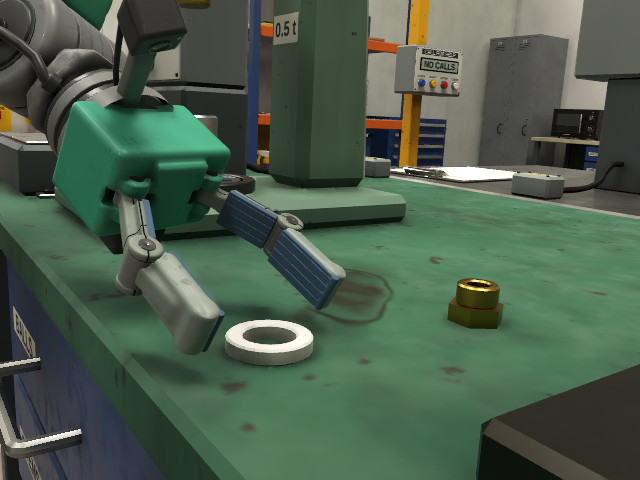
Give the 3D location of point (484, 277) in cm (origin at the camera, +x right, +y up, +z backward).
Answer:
(12.1, -2.8, -44.7)

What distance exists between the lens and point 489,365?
0.285m

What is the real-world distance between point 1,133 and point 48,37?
620 mm

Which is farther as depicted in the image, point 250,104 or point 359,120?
point 250,104

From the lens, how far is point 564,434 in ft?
0.572

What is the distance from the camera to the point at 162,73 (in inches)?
33.59

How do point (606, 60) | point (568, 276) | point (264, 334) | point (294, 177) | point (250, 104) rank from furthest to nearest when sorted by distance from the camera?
point (250, 104) > point (606, 60) > point (294, 177) > point (568, 276) > point (264, 334)

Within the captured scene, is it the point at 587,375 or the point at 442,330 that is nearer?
the point at 587,375

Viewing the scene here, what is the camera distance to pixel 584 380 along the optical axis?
27.4 cm

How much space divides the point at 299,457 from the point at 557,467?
8.1 cm

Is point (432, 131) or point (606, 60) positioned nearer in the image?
point (606, 60)

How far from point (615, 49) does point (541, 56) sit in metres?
5.168

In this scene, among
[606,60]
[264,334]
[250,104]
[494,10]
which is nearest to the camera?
[264,334]

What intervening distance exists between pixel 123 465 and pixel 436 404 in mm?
186

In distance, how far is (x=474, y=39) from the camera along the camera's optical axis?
20.231 feet

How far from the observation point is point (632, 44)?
1.045m

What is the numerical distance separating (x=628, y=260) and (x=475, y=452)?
388 millimetres

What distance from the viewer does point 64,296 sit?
368 mm

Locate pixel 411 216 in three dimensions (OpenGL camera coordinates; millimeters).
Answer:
(107, 27, -710)

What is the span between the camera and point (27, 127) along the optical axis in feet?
6.507

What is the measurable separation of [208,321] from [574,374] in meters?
0.168

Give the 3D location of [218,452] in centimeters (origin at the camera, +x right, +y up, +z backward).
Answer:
(-3.4, -7.1, -20.3)

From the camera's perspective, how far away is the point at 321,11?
24.85 inches
